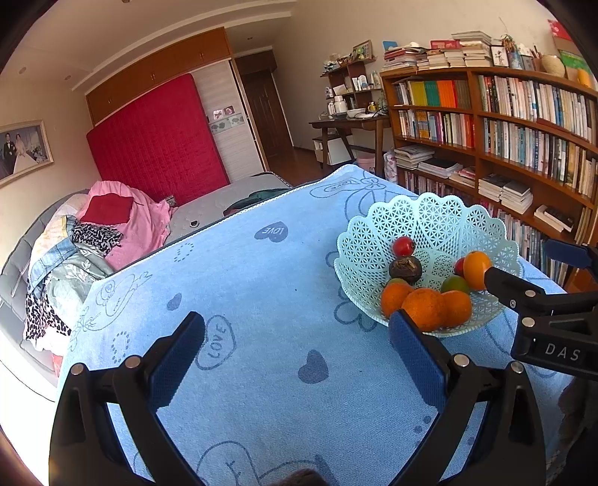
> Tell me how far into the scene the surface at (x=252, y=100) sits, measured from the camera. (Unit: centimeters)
Roughly 448.2 cm
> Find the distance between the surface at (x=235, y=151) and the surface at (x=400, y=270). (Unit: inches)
Roughly 130.5 in
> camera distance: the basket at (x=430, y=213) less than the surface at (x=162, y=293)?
Yes
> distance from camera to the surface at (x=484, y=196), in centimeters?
Roughly 99.8 cm
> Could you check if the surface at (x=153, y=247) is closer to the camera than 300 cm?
Yes
